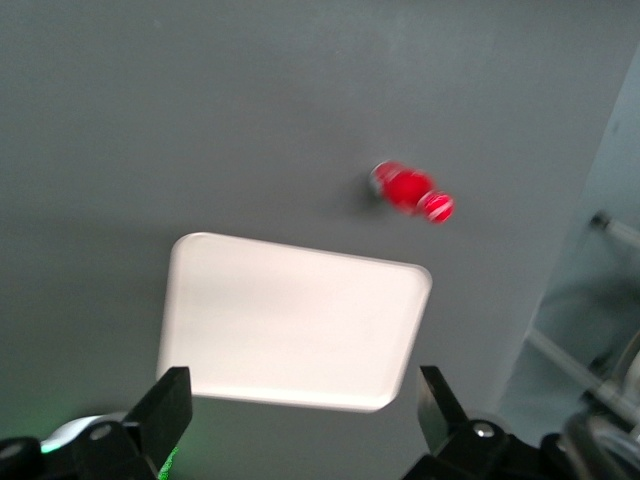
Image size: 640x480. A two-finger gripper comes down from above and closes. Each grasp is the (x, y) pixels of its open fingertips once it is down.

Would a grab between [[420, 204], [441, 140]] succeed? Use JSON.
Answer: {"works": false, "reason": "finger_hits_object"}

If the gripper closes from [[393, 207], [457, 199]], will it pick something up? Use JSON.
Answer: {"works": true}

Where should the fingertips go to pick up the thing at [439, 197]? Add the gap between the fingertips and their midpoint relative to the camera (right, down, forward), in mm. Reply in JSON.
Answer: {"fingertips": [[408, 220], [431, 177]], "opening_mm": 50, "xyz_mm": [98, -42, 398]}

